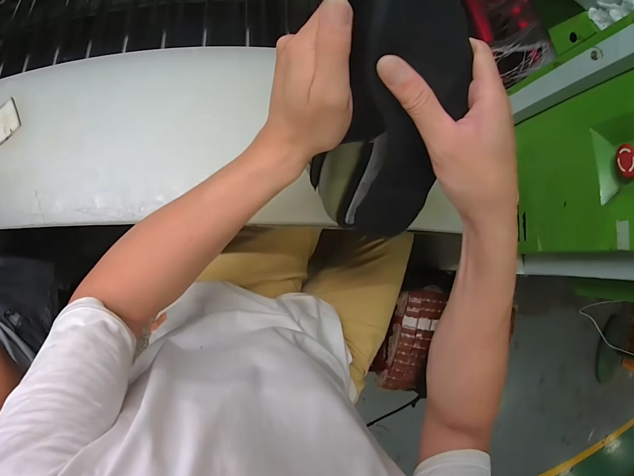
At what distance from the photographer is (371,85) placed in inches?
8.73

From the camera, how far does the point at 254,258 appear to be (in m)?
0.51

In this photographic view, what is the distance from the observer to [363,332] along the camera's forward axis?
578 millimetres

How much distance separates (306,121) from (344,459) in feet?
0.88

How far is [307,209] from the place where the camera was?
43.8cm

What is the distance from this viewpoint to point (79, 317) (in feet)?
0.77

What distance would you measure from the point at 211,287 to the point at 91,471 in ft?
1.11

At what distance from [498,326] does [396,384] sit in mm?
476

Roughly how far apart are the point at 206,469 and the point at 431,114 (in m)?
0.27

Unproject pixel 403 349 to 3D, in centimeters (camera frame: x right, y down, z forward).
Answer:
(18.5, 22.1, 67.6)

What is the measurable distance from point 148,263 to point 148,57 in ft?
0.95

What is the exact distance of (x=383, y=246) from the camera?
2.086 ft

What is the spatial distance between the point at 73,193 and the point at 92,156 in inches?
2.05

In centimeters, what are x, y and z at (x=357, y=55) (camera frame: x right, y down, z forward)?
(3.3, -12.1, 20.9)

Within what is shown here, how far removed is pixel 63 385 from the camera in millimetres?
175

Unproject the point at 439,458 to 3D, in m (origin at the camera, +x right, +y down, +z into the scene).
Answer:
(0.139, 0.214, 0.287)

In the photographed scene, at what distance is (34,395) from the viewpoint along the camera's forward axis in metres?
0.16

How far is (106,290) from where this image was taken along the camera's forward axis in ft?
0.87
